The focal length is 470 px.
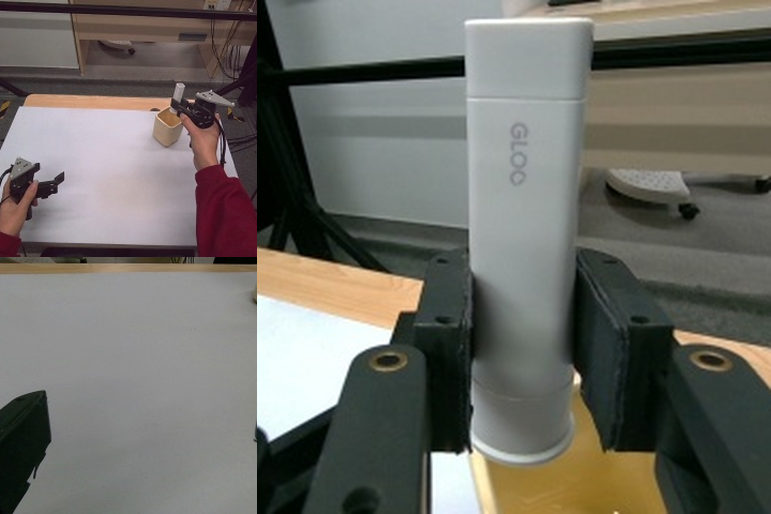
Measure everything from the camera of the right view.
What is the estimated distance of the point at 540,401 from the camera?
0.10 metres

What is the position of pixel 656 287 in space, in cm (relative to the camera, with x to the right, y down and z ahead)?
(42.7, 9.4, 143.7)

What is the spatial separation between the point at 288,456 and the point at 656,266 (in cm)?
154.0

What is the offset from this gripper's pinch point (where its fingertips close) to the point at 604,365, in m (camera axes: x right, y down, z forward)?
(0.014, 0.012, -0.032)

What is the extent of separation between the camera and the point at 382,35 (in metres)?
1.35

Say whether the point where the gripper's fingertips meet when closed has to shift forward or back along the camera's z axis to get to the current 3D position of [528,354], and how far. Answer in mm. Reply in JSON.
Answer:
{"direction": "back", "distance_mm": 20}

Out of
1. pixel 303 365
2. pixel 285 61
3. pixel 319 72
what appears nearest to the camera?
pixel 303 365

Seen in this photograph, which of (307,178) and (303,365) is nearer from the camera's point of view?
(303,365)

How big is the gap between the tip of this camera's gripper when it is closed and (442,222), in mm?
1618

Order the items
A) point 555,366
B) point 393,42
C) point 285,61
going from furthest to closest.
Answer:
point 285,61 → point 393,42 → point 555,366

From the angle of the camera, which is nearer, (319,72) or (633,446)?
(633,446)

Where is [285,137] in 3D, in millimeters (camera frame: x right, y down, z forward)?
(-687, -358, 1354)

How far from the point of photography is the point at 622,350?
0.07 m

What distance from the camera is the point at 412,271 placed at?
5.353ft

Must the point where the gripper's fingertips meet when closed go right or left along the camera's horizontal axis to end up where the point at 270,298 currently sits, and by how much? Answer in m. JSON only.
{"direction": "left", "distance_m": 0.259}

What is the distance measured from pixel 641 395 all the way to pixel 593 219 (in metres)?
1.77

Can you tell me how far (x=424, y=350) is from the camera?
0.07 meters

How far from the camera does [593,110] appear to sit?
130.4 centimetres

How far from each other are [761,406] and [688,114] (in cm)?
129.5

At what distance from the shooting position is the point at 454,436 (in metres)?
0.08

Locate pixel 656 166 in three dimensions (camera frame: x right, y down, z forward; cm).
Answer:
(39.7, -25.6, 133.5)

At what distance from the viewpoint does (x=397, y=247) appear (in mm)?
1775

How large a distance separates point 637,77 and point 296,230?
3.740ft

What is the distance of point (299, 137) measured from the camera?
141.2 cm

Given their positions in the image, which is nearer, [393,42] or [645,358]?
[645,358]

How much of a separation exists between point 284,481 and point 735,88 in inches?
51.34

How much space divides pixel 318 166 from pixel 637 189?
121.8cm
